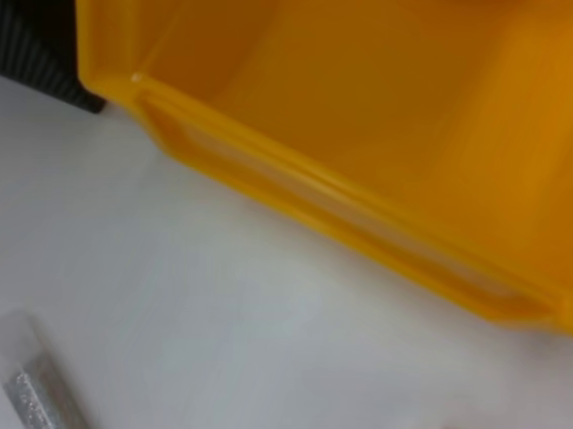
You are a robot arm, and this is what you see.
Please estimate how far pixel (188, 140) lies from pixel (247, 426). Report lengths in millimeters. 89 mm
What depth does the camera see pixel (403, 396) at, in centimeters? 19.1 cm
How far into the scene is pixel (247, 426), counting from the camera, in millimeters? 189 mm
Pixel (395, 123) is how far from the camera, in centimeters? 21.1 cm
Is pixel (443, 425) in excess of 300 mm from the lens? no
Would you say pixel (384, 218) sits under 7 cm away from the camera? no
